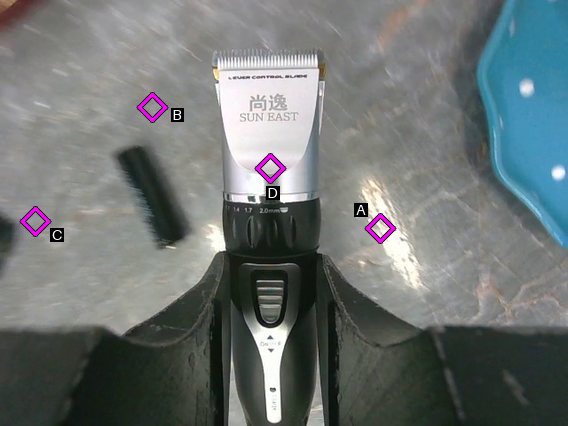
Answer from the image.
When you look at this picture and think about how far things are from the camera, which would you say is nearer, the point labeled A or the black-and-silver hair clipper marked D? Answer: black-and-silver hair clipper marked D
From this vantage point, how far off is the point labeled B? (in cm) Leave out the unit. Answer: 21.9
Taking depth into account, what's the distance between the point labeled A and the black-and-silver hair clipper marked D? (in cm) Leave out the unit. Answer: 10.9
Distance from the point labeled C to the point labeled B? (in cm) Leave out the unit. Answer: 11.9
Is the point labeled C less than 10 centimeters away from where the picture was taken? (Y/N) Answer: N
